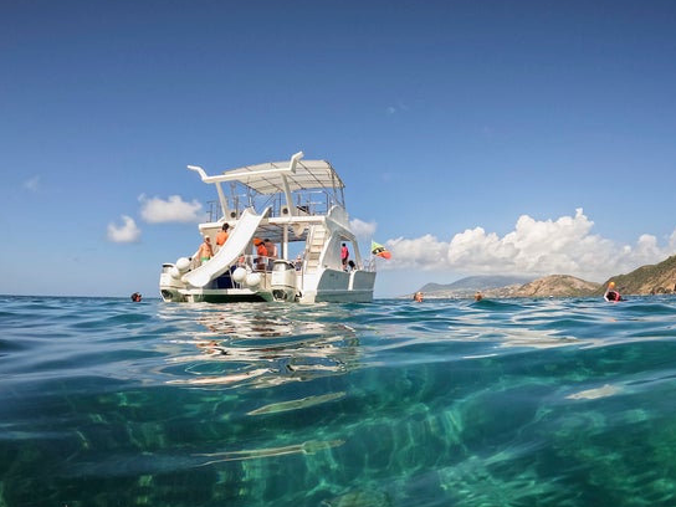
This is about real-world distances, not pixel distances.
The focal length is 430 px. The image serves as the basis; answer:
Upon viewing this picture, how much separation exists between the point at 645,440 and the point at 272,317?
7560mm

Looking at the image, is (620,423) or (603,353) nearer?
(620,423)

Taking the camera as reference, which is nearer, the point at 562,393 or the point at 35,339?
the point at 562,393

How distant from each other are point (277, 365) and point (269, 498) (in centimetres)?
196

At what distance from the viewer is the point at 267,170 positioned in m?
17.7

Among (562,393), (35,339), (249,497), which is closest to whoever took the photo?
(249,497)

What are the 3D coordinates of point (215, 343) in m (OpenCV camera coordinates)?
(-1.43, 1.07, 5.01)

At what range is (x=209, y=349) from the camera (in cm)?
455

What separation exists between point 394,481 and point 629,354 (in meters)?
2.78

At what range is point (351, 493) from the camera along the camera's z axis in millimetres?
1755

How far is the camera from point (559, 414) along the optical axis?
2.30 m

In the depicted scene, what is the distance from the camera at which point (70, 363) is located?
3.88 meters

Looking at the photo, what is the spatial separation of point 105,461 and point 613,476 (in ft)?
7.30

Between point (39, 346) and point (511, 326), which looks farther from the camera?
point (511, 326)

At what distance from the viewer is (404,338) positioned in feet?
16.9

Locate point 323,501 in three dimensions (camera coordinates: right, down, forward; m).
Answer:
(-0.06, 1.02, 1.71)

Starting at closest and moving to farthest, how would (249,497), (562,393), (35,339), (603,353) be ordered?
1. (249,497)
2. (562,393)
3. (603,353)
4. (35,339)

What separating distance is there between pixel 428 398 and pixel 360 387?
49 cm

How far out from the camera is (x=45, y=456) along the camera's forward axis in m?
1.98

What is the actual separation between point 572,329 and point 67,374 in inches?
218

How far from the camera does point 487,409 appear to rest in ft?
8.12

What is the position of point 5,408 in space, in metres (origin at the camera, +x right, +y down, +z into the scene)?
(-1.99, 0.93, 2.56)

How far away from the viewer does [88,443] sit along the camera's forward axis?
2.13 meters
